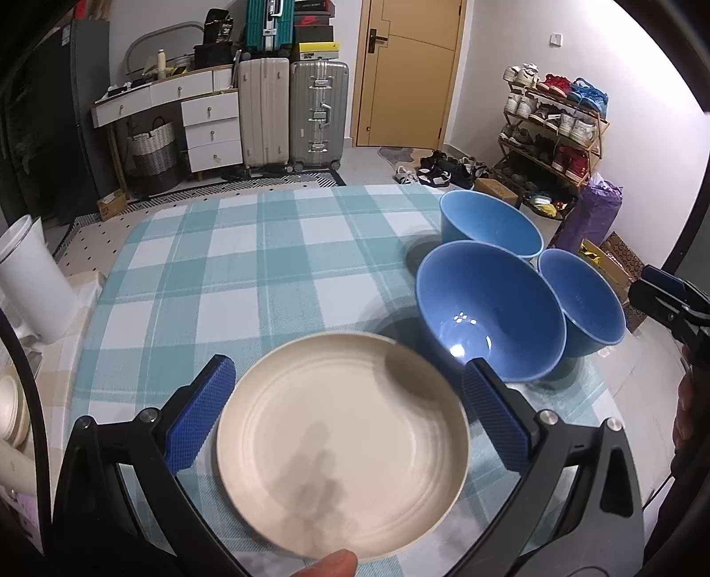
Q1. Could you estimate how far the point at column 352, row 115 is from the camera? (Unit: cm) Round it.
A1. 234

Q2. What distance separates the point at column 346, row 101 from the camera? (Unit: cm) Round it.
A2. 169

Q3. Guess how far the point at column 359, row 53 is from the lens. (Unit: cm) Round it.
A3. 187

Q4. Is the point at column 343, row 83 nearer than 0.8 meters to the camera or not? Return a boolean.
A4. False

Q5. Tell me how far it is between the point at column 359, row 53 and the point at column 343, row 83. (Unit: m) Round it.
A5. 0.76

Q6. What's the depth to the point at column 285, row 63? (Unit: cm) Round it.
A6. 138

